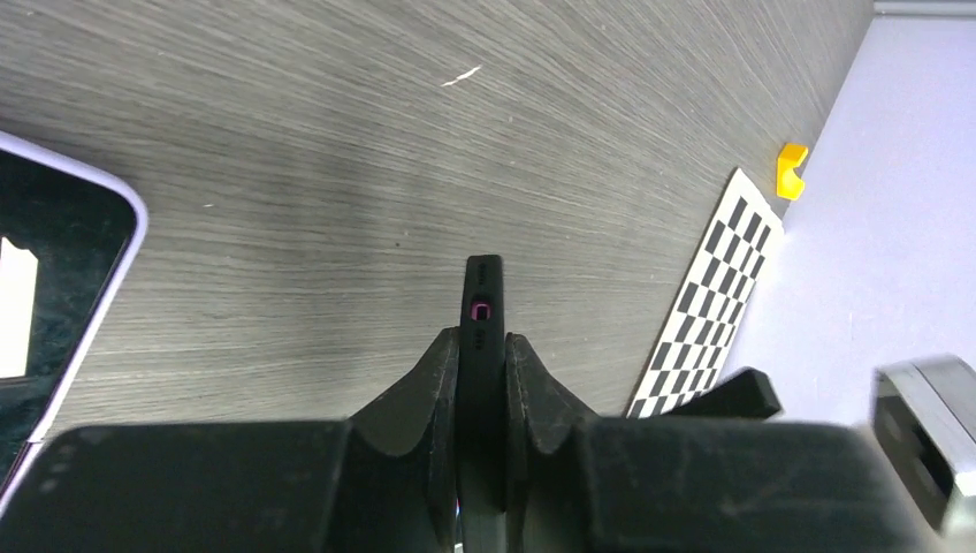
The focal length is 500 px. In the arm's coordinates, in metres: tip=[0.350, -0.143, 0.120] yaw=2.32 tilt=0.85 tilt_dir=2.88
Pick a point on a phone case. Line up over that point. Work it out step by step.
Phone case: pixel (483, 289)
Going straight down, the gripper lands at: (314, 244)
Error right in the image ≈ -0.004 m
Error up in the image ≈ 0.021 m (measured parallel to the ground, though from here the point appears below the landing spot)
Image right, in the arm's axes = (cos(yaw), sin(yaw)) = (cos(2.32), sin(2.32)) = (-0.681, 0.732)
Image up, in the arm's axes = (-sin(yaw), cos(yaw)) = (-0.732, -0.681)
Move = error right × image right + error up × image up = -0.004 × (-0.681, 0.732) + 0.021 × (-0.732, -0.681) = (-0.013, -0.017) m
Goal = tip + move = (0.350, -0.143) + (-0.013, -0.017) = (0.337, -0.160) m
Length of the move = √((-0.013)² + (-0.017)²) = 0.021 m
Already lined up (within 0.02 m)? 0.021 ≥ 0.02, so no
